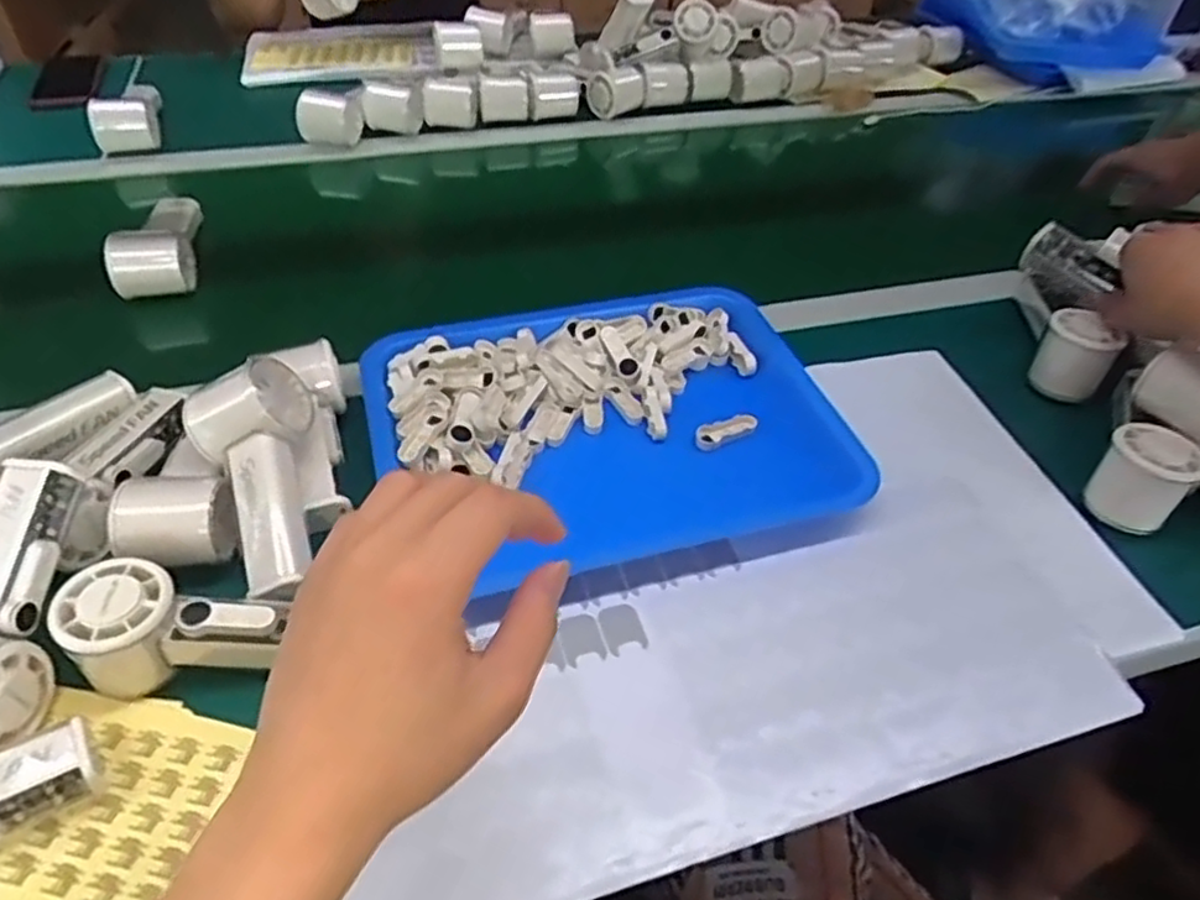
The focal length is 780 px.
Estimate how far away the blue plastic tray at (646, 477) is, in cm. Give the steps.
Edges: (375, 474), (807, 372)
True span ~ 33.1 cm
Span in pixels = sqrt((807 - 375)**2 + (474 - 372)**2) = 444 px
Depth = focal length * true span / span in pixels = 780 * 33.1 / 444 = 58.1 cm
